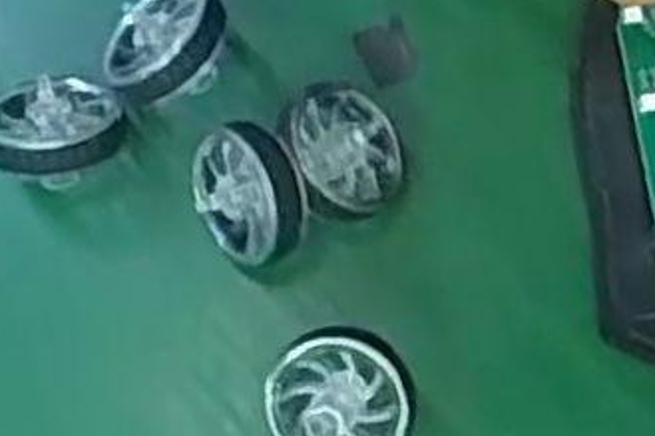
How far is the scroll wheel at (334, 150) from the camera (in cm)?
24.3
